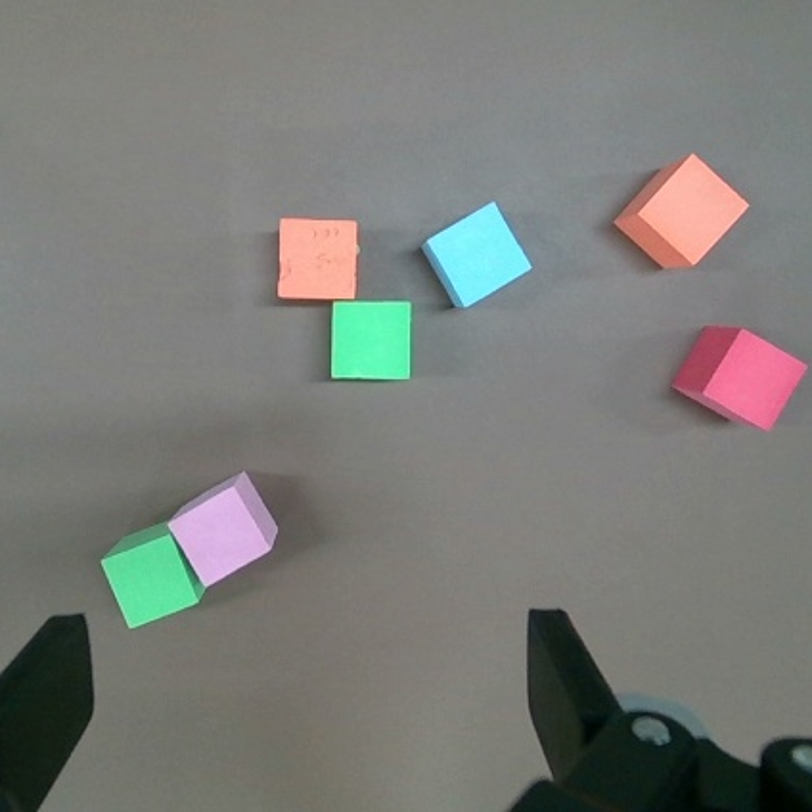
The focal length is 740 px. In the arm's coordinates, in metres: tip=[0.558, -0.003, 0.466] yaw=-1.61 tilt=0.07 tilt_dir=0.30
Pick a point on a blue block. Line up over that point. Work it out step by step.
Blue block: pixel (475, 255)
Where the gripper would land: (354, 399)
Offset right in the image ≈ 0.096 m
Offset up in the image ≈ 0.115 m
Image right, in the arm's axes = (cos(yaw), sin(yaw)) = (cos(-1.61), sin(-1.61)) = (-0.039, -0.999)
Image up, in the arm's axes = (-sin(yaw), cos(yaw)) = (0.999, -0.039)
Move = offset right · image right + offset up · image up = 0.096 · (-0.039, -0.999) + 0.115 · (0.999, -0.039) = (0.111, -0.100) m
Target = tip + move = (0.558, -0.003) + (0.111, -0.100) = (0.669, -0.103) m
Distance to move = √(0.111² + (-0.100)²) = 0.149 m
Lined up to begin with (within 0.02 m)? 0.149 ≥ 0.02, so no
